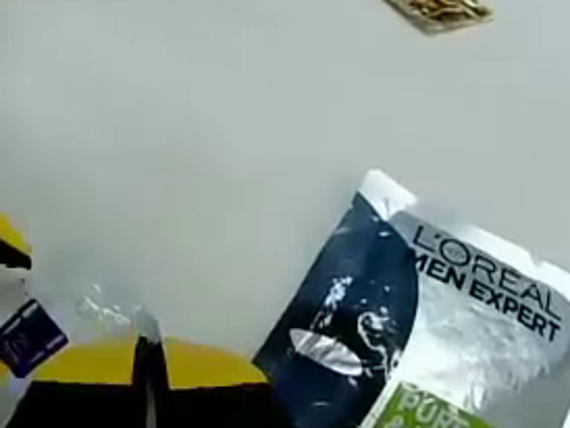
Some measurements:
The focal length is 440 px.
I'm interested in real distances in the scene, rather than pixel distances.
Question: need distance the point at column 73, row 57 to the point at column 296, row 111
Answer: 0.132 metres.

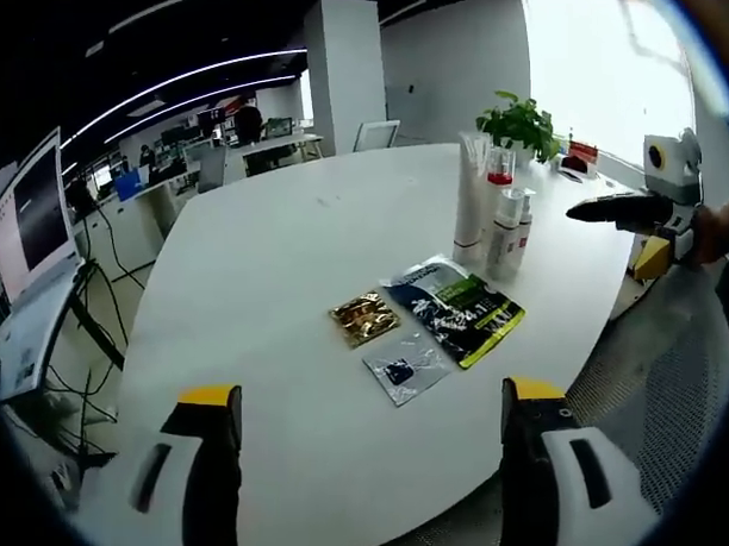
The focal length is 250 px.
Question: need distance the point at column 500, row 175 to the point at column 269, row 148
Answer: 2.388 metres.

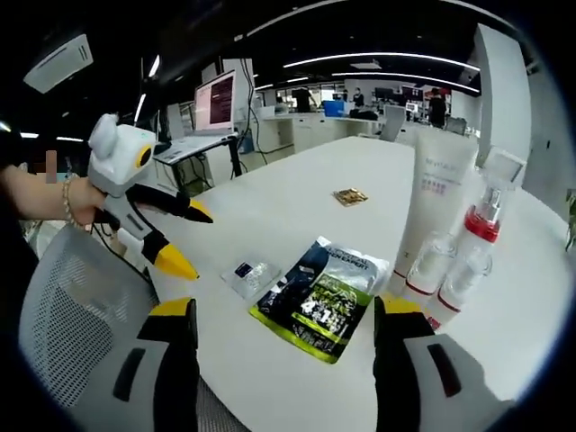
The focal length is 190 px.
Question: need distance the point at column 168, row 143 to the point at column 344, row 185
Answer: 0.737 metres.

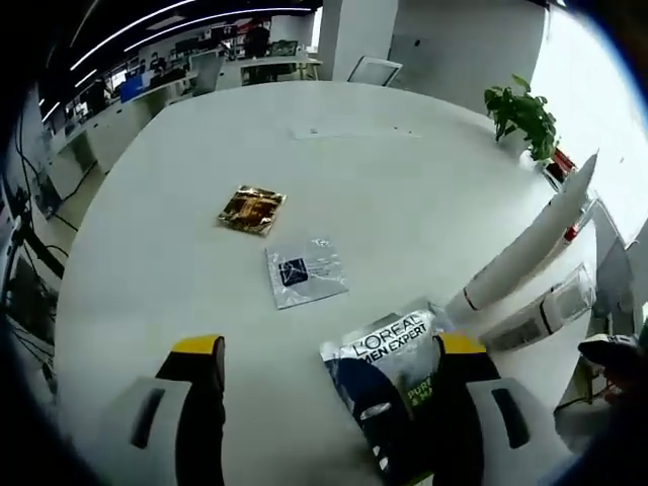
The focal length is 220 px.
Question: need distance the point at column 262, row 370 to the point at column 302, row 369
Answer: 0.030 metres.

